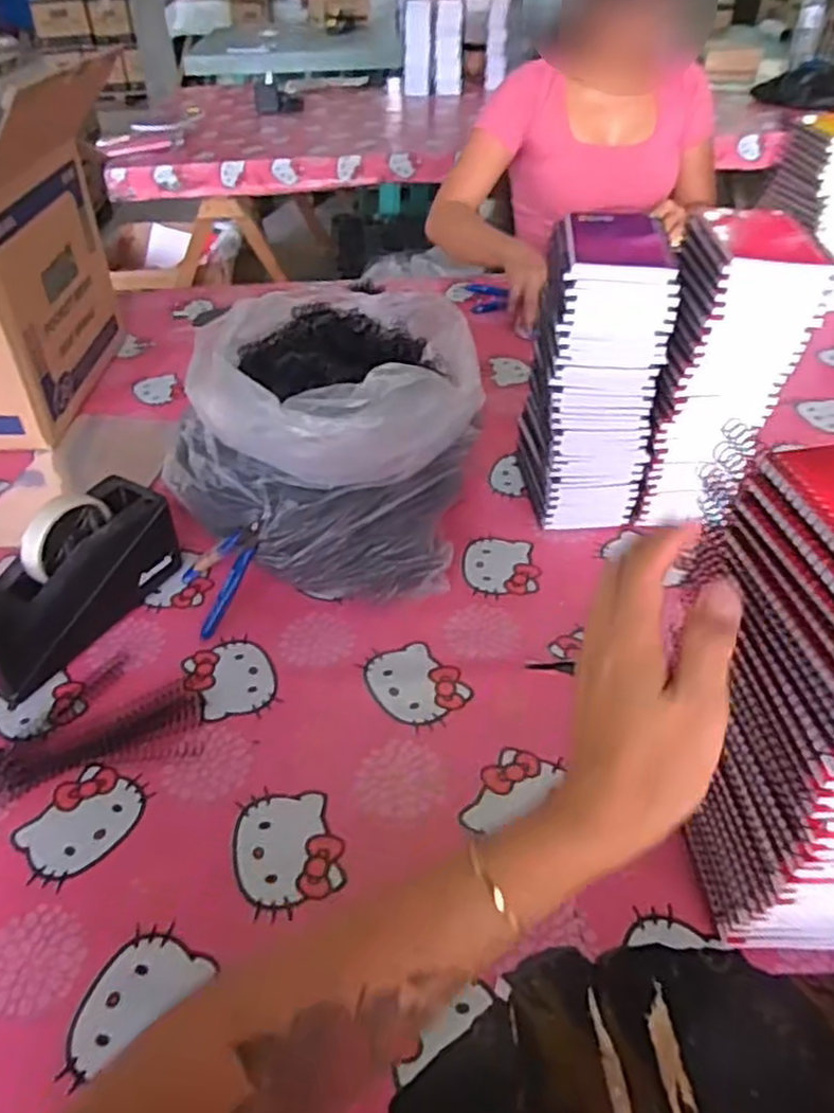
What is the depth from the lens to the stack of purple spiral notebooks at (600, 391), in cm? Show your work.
Opposite edges: (626, 214), (568, 531)
Physical size parallel to the image plane ≈ 31.3 cm
Size in pixels = √((626 - 568)² + (531 - 214)²) = 322 px
Focal length ≈ 750 px
Depth = focal length × physical size / size in pixels = 750 × 31.3 / 322 = 72.9 cm
